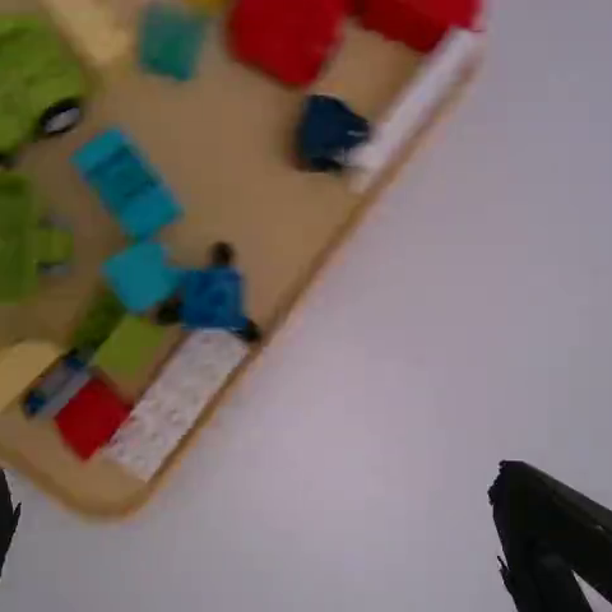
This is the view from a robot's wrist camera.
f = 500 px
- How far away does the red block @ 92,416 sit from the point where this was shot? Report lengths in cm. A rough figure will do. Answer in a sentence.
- The camera is 27 cm from the red block @ 92,416.
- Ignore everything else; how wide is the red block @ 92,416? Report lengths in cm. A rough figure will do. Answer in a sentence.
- I'd estimate 4 cm.
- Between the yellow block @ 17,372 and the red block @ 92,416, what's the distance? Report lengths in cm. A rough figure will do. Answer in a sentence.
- I'd say 4 cm.
